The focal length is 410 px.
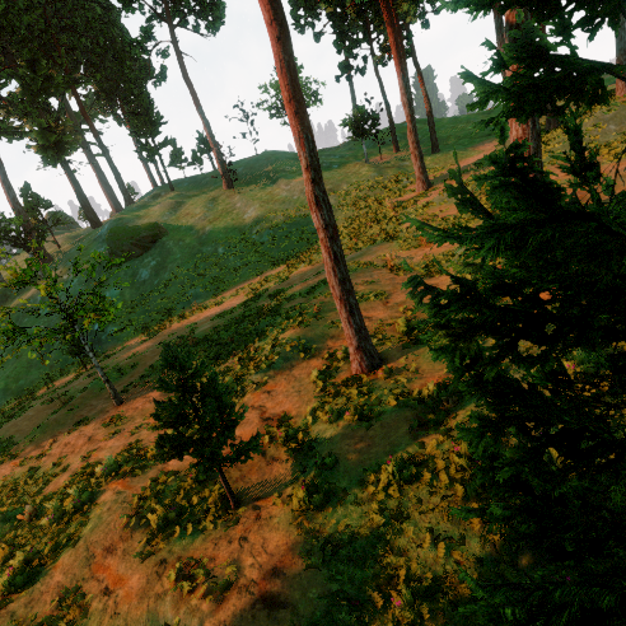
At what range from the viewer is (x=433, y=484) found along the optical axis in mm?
6511

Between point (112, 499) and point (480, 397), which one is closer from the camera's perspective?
point (480, 397)

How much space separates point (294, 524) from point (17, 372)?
36117mm

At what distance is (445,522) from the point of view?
5838mm

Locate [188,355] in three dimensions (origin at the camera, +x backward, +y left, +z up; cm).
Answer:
(-741, 226, -79)

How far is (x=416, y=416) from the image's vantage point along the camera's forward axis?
8.34 m

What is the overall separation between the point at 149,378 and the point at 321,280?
10.0 m

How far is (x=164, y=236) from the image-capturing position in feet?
138

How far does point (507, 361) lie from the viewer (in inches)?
315

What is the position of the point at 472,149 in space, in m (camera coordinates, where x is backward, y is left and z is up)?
(-38.30, -14.76, 14.98)

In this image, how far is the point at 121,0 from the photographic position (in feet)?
148

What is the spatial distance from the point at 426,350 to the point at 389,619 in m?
6.78

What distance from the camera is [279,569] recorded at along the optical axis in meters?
6.29

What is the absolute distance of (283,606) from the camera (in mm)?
5760

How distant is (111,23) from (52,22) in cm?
862

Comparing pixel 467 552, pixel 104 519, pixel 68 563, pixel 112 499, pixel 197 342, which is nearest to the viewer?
pixel 467 552

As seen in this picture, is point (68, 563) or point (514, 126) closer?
point (68, 563)

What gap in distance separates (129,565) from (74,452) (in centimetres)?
1022

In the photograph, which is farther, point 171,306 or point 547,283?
point 171,306

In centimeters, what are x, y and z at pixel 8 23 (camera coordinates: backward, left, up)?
(-4973, 3546, 3356)

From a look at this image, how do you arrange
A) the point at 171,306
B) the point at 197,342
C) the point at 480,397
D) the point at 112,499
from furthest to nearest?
1. the point at 171,306
2. the point at 197,342
3. the point at 112,499
4. the point at 480,397

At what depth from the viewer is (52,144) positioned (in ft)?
169

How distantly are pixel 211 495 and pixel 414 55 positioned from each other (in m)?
41.9
